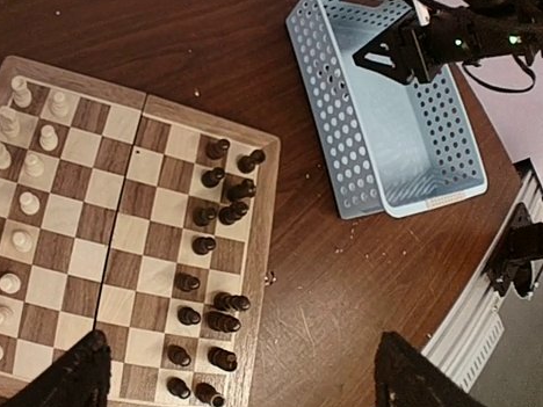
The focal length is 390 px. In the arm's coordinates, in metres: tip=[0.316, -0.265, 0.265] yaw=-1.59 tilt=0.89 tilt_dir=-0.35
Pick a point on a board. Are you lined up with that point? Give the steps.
Board: at (121, 231)
Going straight down, the gripper lands at: (135, 319)
Gap right in the picture: about -0.016 m
Gap up in the picture: about 0.073 m
Picture right, in the arm's axes = (cos(yaw), sin(yaw)) = (cos(-1.59), sin(-1.59)) = (-0.019, -1.000)
Picture up, in the arm's axes = (-sin(yaw), cos(yaw)) = (1.000, -0.019)
Move = gap right * picture right + gap up * picture up = -0.016 * (-0.019, -1.000) + 0.073 * (1.000, -0.019) = (0.073, 0.015) m
New position = tip + move = (0.316, -0.265) + (0.073, 0.015) = (0.389, -0.250) m
Length of the move = sqrt(0.073^2 + 0.015^2) = 0.075 m
Lined up (within 0.02 m)? 0.075 >= 0.02, so no
